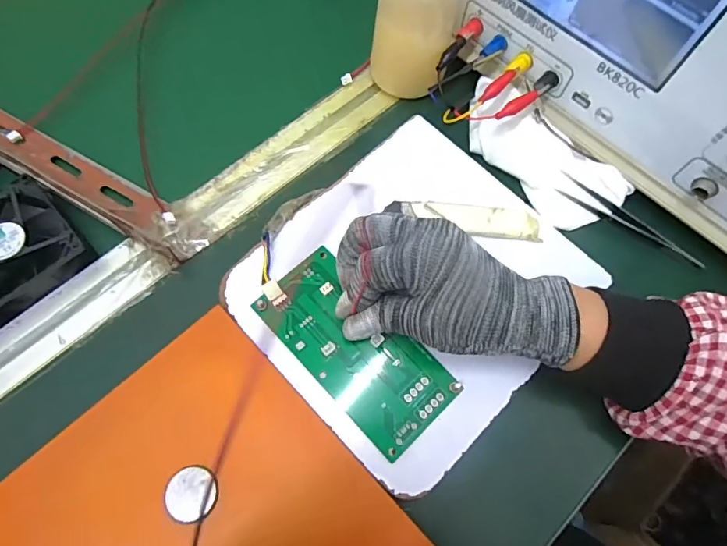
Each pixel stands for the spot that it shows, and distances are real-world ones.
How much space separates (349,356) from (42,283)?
0.716 ft

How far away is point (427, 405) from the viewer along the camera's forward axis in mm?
289

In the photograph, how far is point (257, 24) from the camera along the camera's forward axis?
1.635 feet

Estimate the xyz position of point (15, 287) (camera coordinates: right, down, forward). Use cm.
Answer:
(-23.0, 1.0, 30.6)

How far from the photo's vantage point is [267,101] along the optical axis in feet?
1.725

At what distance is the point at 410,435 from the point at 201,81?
392mm

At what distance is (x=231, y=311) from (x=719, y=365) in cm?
29.3

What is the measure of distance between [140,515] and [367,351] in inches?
6.19

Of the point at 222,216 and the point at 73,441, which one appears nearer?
the point at 73,441

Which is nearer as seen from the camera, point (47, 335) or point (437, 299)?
point (437, 299)

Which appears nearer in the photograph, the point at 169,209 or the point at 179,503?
the point at 179,503

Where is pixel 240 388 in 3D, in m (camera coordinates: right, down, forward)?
(-0.079, 0.074, 0.295)

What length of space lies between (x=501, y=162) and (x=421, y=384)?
0.190 m

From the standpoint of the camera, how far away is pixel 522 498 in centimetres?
31.9

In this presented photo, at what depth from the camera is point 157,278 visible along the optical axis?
332mm

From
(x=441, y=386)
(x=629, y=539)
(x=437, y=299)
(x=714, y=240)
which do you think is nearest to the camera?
(x=437, y=299)

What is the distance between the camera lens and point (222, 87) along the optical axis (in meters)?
0.482

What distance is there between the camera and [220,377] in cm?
29.5

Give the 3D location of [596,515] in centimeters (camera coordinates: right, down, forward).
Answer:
(41.0, 42.7, 81.0)

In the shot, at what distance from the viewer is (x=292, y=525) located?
266 millimetres

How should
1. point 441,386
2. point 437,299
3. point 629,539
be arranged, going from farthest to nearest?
point 629,539, point 441,386, point 437,299

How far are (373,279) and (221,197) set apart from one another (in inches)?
6.32

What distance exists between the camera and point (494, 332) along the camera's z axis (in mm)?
255
